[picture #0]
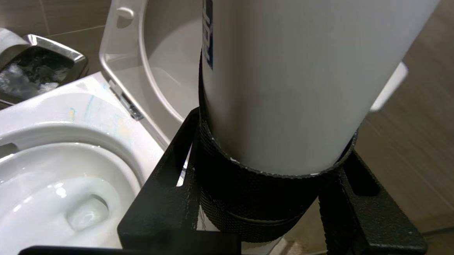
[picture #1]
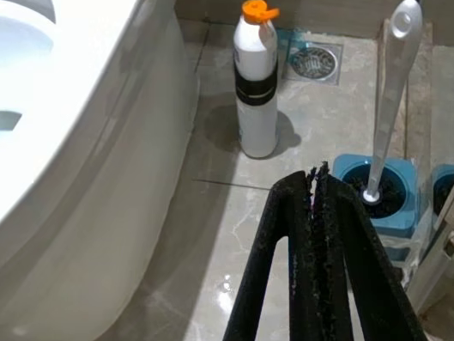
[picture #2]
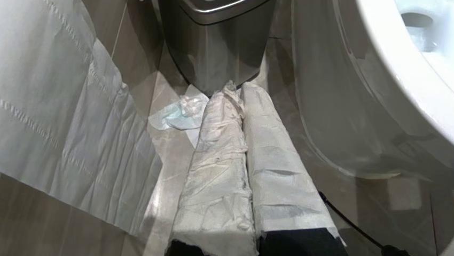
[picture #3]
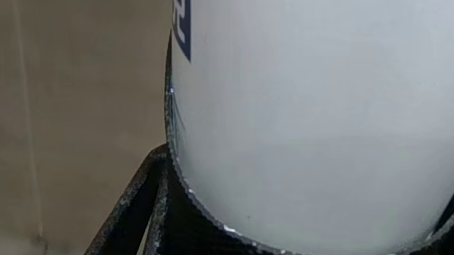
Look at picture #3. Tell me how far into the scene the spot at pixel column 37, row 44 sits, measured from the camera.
12.3 in
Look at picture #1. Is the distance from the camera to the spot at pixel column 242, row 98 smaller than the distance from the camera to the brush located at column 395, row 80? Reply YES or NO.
NO
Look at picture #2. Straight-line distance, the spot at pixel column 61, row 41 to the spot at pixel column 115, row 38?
14.9 in
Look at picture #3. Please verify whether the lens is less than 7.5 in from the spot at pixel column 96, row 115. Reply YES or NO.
NO
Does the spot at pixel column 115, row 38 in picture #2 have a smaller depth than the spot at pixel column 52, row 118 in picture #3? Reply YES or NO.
NO
